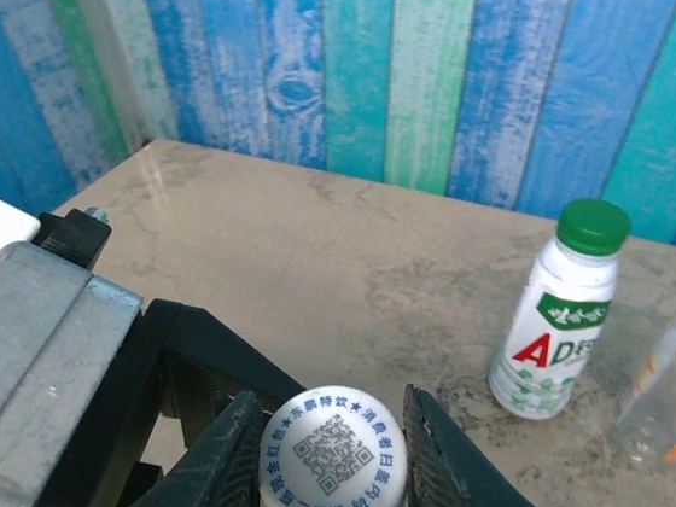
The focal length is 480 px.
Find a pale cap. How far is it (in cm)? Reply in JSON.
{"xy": [332, 465], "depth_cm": 8.5}
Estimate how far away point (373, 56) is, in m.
0.606
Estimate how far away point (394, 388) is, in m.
0.439
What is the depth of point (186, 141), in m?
0.840
